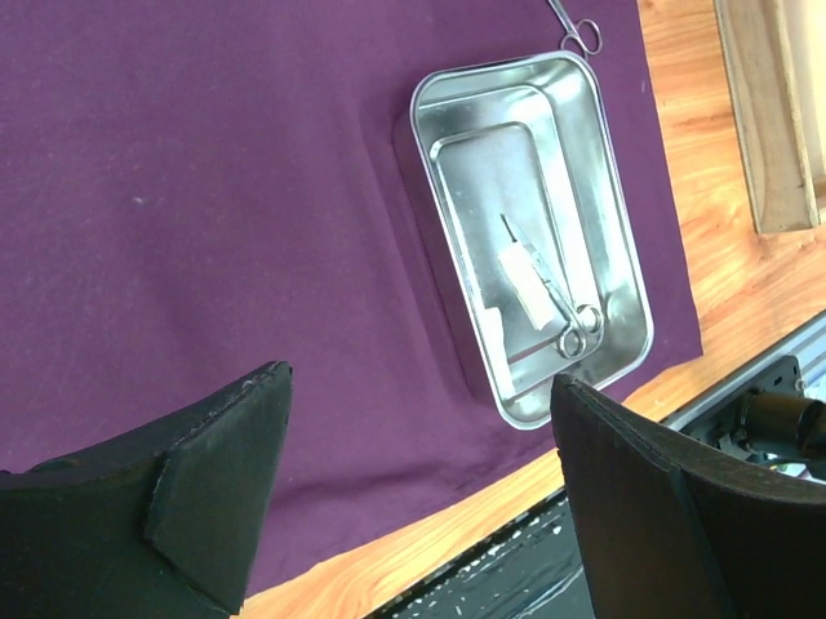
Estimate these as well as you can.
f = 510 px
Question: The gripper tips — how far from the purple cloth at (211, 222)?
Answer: I'd put it at 19.7 centimetres.

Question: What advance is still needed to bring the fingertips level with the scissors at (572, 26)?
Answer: Around 36.2 centimetres to go.

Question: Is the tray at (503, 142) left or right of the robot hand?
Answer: The answer is right.

